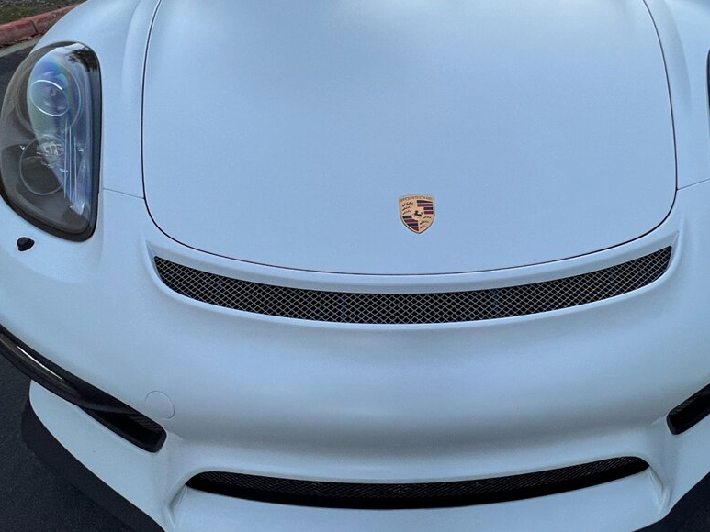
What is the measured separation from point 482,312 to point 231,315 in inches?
15.1

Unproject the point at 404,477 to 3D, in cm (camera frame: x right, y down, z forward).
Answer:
(8, 31, 87)

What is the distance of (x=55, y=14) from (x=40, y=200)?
20.5 ft

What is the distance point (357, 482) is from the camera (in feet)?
2.89

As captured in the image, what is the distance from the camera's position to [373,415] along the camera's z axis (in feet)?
2.72

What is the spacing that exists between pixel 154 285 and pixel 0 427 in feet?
2.79

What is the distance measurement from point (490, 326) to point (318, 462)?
0.33 m

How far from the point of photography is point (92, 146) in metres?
1.12

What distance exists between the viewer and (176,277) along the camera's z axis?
0.93m

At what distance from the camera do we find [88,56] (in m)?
1.26

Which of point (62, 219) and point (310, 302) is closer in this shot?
point (310, 302)

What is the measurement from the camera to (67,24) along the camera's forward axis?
57.2 inches

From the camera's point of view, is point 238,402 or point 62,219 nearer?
point 238,402

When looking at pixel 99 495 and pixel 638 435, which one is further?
pixel 99 495

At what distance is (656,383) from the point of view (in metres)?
0.84

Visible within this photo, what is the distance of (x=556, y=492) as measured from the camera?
3.00 ft

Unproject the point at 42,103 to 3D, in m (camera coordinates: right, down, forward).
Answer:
(-0.64, -0.34, 1.20)

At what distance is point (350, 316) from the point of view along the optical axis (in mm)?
870

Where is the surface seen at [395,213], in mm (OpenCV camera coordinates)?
(70, -89, 928)

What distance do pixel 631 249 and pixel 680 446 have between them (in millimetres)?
344

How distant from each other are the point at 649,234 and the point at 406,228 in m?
0.40
